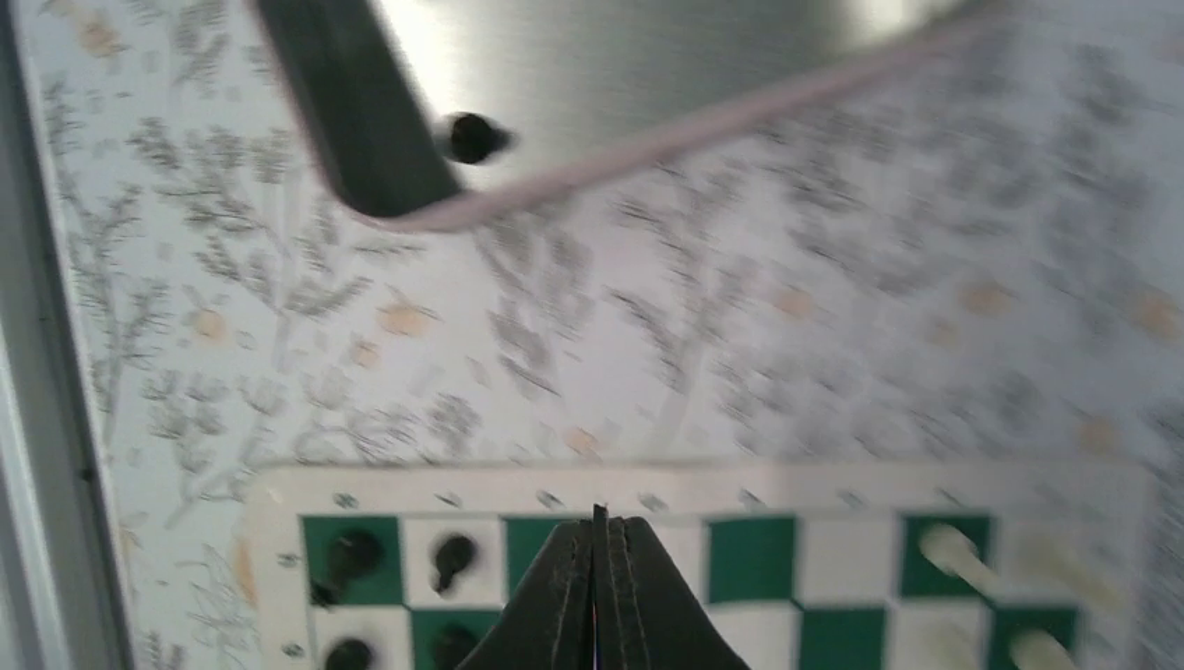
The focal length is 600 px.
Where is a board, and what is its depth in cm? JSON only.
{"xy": [824, 589], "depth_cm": 22.5}
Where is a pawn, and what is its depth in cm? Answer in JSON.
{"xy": [458, 550], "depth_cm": 21.7}
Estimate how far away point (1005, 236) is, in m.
0.205
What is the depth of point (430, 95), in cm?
19.3
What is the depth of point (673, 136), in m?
0.196
